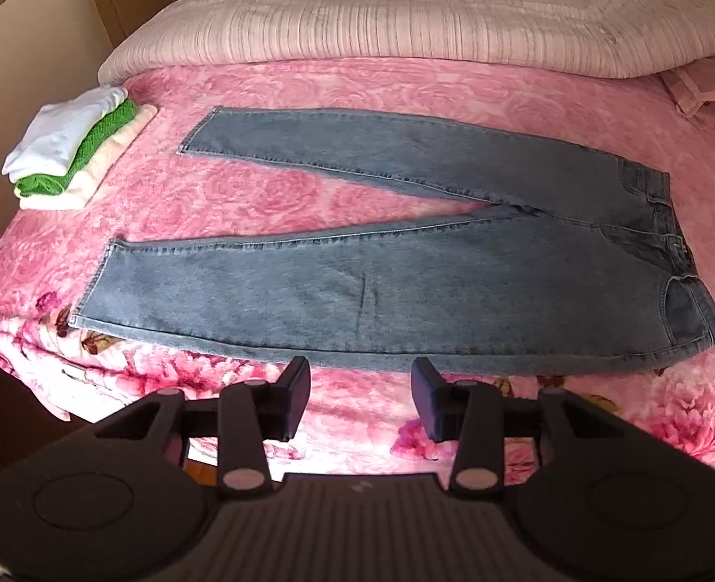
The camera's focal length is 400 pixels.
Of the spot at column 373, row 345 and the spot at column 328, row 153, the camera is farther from the spot at column 328, row 153.
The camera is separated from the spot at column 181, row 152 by 69.3 centimetres.
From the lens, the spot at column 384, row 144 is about 64.4 centimetres away.
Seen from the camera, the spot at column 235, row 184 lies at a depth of 62.9 centimetres.
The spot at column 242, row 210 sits 59.4 centimetres from the camera.
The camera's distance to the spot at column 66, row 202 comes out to 61.3 centimetres.
